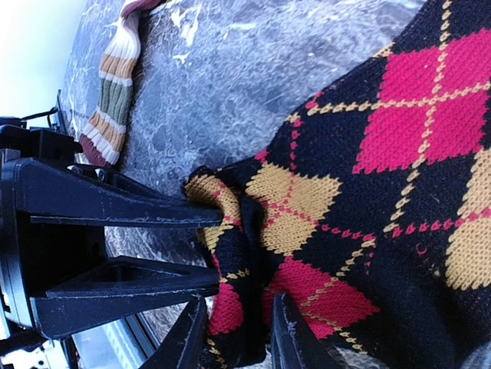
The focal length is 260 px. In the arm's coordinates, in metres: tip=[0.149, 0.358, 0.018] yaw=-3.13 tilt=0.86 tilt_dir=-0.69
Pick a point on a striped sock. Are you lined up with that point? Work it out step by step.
Striped sock: at (103, 136)
Going straight down, the gripper lands at: (249, 312)
Error right in the picture ≈ -0.159 m
Error up in the picture ≈ 0.102 m
Picture right, in the arm's axes = (cos(yaw), sin(yaw)) = (cos(-3.13), sin(-3.13)) = (-1.000, -0.012)
Picture up, in the arm's axes = (-sin(yaw), cos(yaw)) = (0.012, -1.000)
Move = error right × picture right + error up × picture up = -0.159 × (-1.000, -0.012) + 0.102 × (0.012, -1.000) = (0.160, -0.100) m
Goal = tip + move = (0.149, 0.358) + (0.160, -0.100) = (0.309, 0.258) m
Distance to move = √(0.160² + (-0.100)²) = 0.189 m
Lined up (within 0.02 m)? 0.189 ≥ 0.02, so no
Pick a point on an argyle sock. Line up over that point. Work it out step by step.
Argyle sock: at (370, 184)
Going straight down, the gripper lands at: (249, 312)
Error right in the picture ≈ 0.048 m
Error up in the picture ≈ 0.049 m
Picture right, in the arm's axes = (cos(yaw), sin(yaw)) = (cos(-3.13), sin(-3.13)) = (-1.000, -0.012)
Picture up, in the arm's axes = (-sin(yaw), cos(yaw)) = (0.012, -1.000)
Move = error right × picture right + error up × picture up = 0.048 × (-1.000, -0.012) + 0.049 × (0.012, -1.000) = (-0.047, -0.050) m
Goal = tip + move = (0.149, 0.358) + (-0.047, -0.050) = (0.102, 0.308) m
Distance to move = √((-0.047)² + (-0.050)²) = 0.069 m
Already lined up (within 0.02 m)? 0.069 ≥ 0.02, so no
